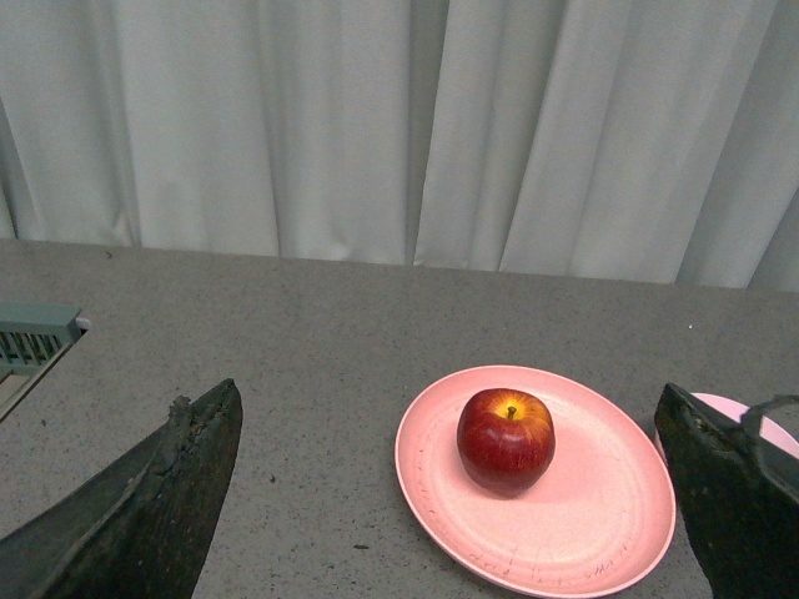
The arm brings its fingertips to the apple located at (506, 431) by translating the gripper 71 mm to the right, 202 mm down and 200 mm forward.
To face the plate located at (589, 529) head-on, the hand should translate 140 mm to the right and 277 mm down.
The fingertips would draw even with the plate located at (589, 529) after a forward move of 169 mm.
